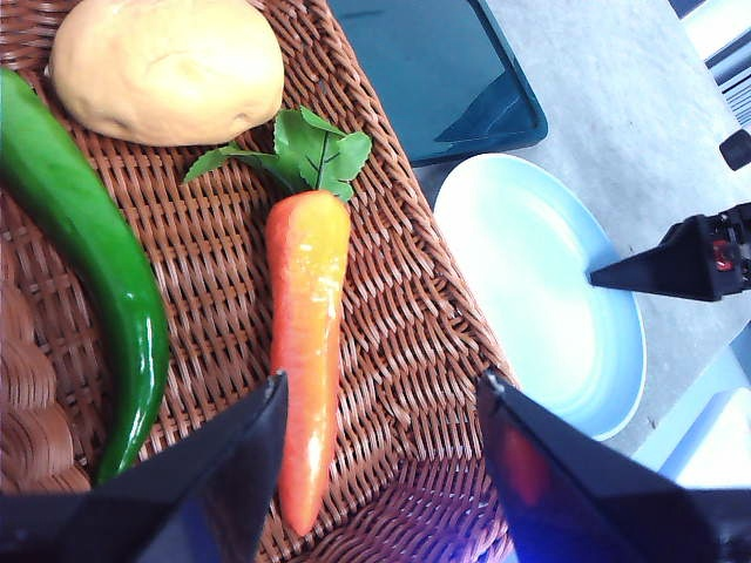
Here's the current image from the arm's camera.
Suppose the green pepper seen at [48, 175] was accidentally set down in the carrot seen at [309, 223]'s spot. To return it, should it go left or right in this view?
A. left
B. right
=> A
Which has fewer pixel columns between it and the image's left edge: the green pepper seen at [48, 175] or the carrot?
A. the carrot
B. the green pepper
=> B
